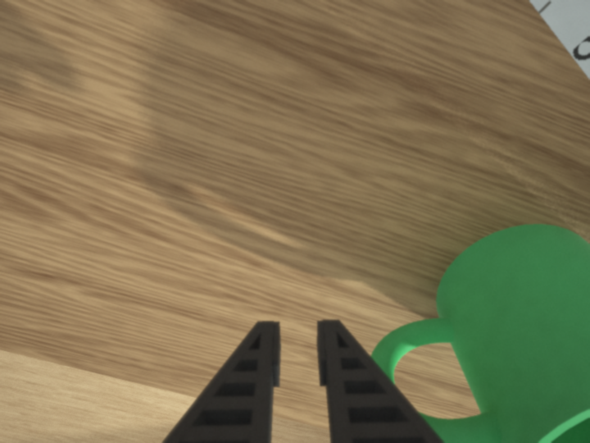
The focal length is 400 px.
Distance from the claw tips to the mug is estimated at 69mm.
The axial distance from the jaws to the spot at (460, 114) is 54mm.
Before approaching the spot at (20, 106), the arm must first move 97mm left and 52mm up.
With respect to the gripper tips, the lateral displacement of the spot at (460, 114) is 57mm right.
